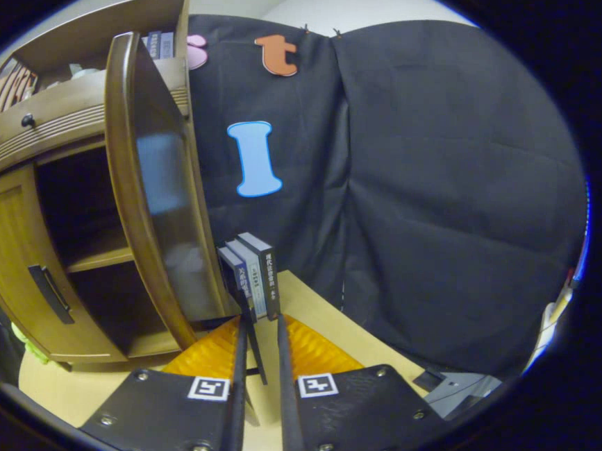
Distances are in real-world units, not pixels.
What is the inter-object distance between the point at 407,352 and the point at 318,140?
2.608 ft

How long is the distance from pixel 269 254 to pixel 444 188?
0.463 meters

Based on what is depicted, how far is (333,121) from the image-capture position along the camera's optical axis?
2.193 ft

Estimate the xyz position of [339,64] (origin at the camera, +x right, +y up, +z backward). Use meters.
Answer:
(0.194, 0.699, -0.643)

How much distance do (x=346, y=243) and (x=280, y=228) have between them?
0.760 ft

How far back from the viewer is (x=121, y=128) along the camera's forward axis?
0.060 meters

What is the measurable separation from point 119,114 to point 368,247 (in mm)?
664

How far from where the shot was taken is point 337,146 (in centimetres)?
66.9

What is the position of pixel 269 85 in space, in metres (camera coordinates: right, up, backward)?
(-0.082, 0.541, -0.618)

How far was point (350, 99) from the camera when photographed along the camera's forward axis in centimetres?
63.6

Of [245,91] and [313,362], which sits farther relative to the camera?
[245,91]

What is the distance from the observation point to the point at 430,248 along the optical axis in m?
0.503

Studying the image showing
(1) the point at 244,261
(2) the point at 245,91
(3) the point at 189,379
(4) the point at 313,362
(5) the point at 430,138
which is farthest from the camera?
(2) the point at 245,91

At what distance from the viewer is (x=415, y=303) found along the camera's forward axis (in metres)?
0.530

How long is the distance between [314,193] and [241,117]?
0.338 m

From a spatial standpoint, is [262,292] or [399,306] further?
[399,306]

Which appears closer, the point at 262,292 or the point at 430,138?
the point at 262,292

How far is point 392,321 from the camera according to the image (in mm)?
582

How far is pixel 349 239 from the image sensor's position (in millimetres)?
695

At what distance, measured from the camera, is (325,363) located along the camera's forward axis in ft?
0.267

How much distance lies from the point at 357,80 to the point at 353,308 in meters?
0.864

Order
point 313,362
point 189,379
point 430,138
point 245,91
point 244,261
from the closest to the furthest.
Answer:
point 189,379
point 313,362
point 244,261
point 430,138
point 245,91

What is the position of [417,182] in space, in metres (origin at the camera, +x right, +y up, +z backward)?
(0.307, 0.121, -0.514)
